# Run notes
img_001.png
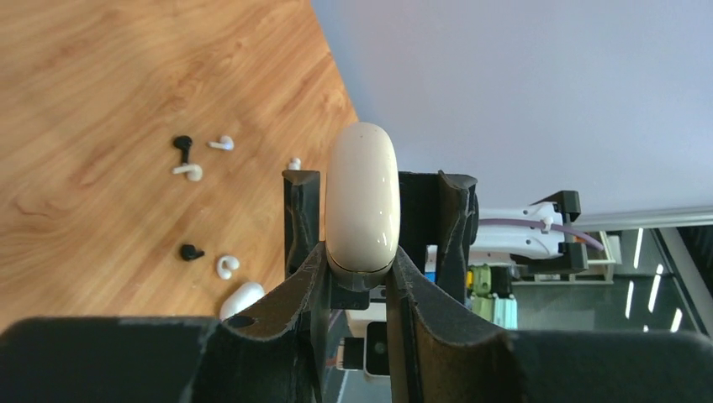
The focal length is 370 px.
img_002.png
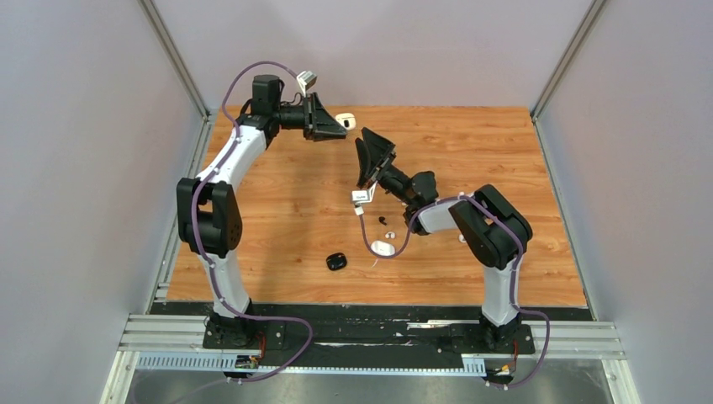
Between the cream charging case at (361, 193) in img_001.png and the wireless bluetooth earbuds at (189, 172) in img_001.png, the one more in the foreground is the cream charging case.
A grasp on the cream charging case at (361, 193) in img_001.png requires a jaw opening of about 21 millimetres.
